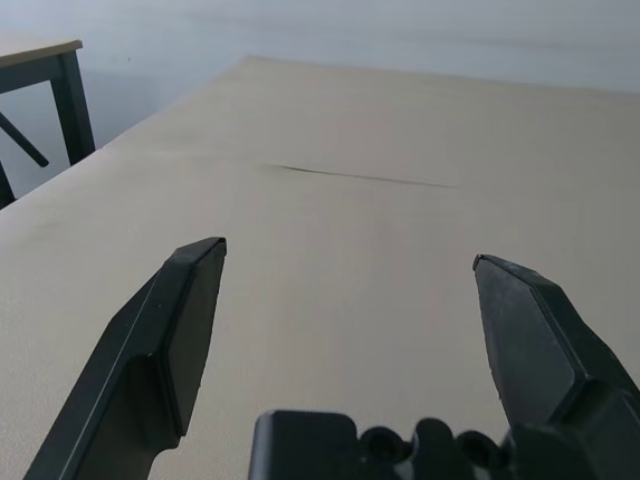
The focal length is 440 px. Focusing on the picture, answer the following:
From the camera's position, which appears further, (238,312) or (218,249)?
(238,312)

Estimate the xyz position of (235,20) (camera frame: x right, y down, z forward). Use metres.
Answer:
(-0.207, -0.533, 1.073)

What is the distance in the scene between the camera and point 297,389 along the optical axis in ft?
0.651

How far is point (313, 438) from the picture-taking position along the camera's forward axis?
0.060 metres

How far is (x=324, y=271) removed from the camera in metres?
0.277

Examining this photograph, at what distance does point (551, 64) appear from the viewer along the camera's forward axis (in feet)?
2.859

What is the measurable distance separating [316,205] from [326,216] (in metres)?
0.018

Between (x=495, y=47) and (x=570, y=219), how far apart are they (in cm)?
68.6

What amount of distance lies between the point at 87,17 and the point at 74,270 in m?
1.199

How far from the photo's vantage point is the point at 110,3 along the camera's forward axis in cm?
115.0

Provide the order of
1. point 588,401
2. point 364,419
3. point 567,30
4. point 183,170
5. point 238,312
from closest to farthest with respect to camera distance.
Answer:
point 588,401 < point 364,419 < point 238,312 < point 183,170 < point 567,30

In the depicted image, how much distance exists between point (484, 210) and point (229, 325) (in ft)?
0.735

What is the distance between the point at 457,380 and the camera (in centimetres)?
20.3

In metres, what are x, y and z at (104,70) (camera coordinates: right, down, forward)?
(-0.619, -0.486, 1.266)

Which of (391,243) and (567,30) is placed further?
(567,30)

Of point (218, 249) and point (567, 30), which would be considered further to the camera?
point (567, 30)

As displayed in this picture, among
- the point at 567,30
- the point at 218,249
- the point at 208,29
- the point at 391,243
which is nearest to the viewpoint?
the point at 218,249

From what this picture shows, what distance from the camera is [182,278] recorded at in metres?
0.096

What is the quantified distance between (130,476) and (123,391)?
0.60 inches

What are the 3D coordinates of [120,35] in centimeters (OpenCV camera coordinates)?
(-54.0, -55.4, 119.2)

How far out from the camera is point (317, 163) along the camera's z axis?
432 mm

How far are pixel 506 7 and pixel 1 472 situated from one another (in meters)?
1.001

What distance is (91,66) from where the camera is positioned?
126.9 centimetres
